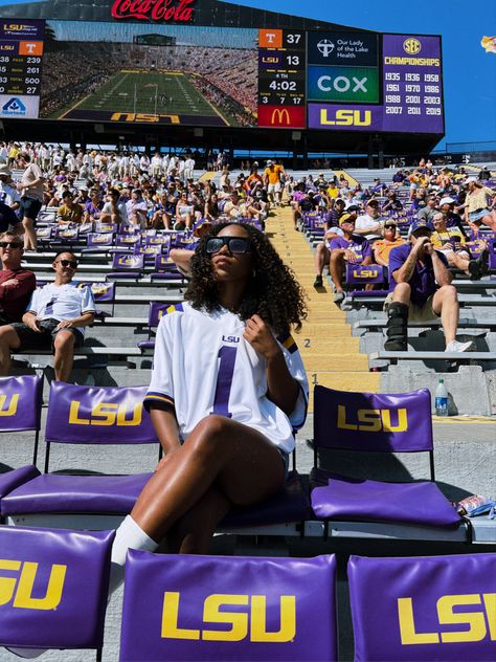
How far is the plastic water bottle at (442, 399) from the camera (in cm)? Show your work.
Edges: (441, 378), (441, 416)
Physical span ≈ 24.5 cm
Span in the image = 416 - 378 = 38 px
Focal length ≈ 560 px
Distance = focal length × physical span / span in the image = 560 × 24.5 / 38 = 361.1 cm
